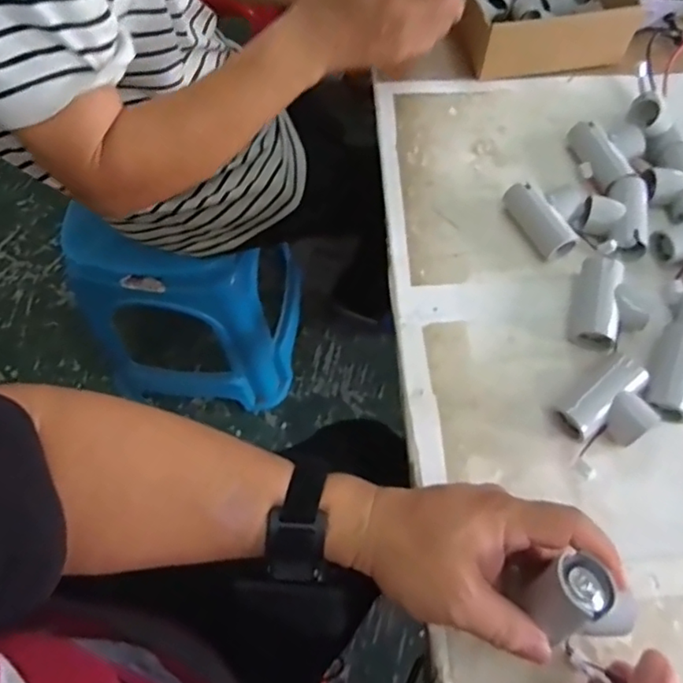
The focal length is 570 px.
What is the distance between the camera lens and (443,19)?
0.452 m

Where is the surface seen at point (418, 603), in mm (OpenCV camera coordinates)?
(44, 145, 339)

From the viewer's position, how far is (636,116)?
1.753 ft

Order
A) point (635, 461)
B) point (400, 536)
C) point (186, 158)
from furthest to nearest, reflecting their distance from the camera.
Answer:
point (186, 158), point (635, 461), point (400, 536)

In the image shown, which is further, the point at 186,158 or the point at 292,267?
the point at 292,267

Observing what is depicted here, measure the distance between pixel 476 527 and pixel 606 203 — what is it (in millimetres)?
324

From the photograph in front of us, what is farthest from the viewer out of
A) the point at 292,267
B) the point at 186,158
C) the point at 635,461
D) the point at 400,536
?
the point at 292,267

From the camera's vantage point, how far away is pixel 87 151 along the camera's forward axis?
46.3 centimetres

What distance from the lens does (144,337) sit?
1.228 meters

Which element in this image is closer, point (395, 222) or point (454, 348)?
point (454, 348)

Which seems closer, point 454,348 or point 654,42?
point 454,348

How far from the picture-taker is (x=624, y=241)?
0.490m

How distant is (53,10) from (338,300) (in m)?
0.852

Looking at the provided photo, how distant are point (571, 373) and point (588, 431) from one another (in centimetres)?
5.6

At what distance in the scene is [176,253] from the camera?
803 mm

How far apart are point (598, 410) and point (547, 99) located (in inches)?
14.31

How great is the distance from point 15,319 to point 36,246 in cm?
20.6

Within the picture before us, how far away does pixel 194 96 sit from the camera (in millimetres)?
460

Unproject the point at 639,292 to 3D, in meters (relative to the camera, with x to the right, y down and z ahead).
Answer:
(0.266, -0.045, 0.497)

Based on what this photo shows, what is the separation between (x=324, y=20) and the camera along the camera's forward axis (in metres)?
0.425

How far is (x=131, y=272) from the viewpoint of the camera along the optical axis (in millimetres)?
836

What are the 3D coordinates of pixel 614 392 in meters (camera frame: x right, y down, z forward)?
(0.204, 0.036, 0.427)

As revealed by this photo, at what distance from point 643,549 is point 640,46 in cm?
52.7
